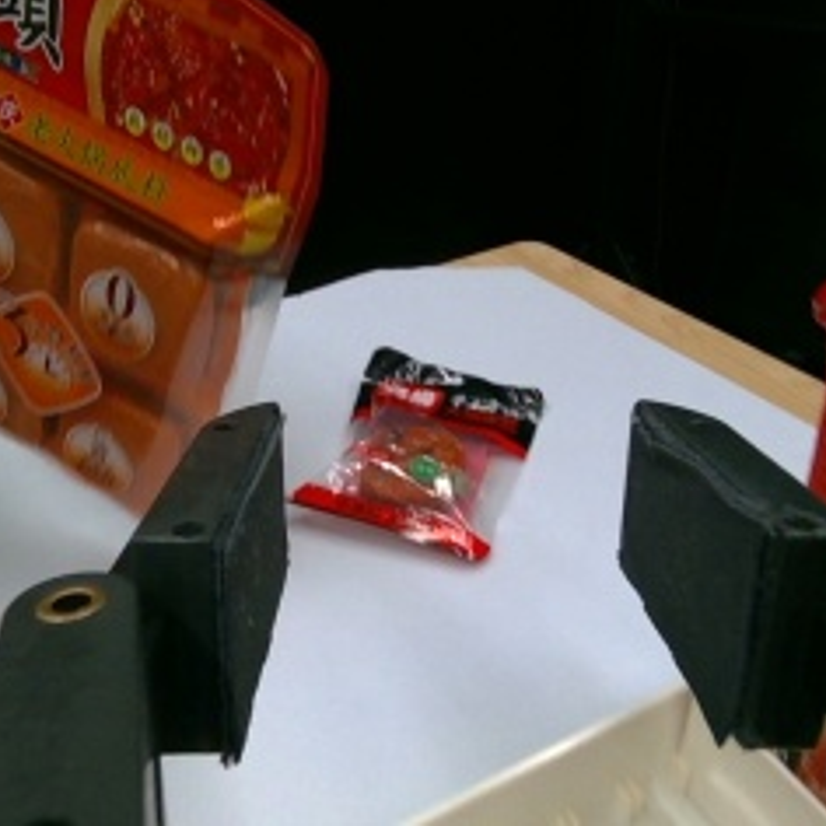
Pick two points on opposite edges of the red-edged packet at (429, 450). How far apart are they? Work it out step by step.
Real size ≈ 9.7 cm
Edges: (351, 425), (511, 477)
Size in the image = √((511 − 351)² + (477 − 425)²) = 168 px
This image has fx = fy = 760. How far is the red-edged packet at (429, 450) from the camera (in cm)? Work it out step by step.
Distance = focal length × real size ÷ size in the image = 760 × 9.7 ÷ 168 = 43.9 cm
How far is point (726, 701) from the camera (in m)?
0.078
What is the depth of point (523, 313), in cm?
59.7
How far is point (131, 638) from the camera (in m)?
0.061
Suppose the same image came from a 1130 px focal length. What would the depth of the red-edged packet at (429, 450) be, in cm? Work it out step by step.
Distance = focal length × real size ÷ size in the image = 1130 × 9.7 ÷ 168 = 65.2 cm
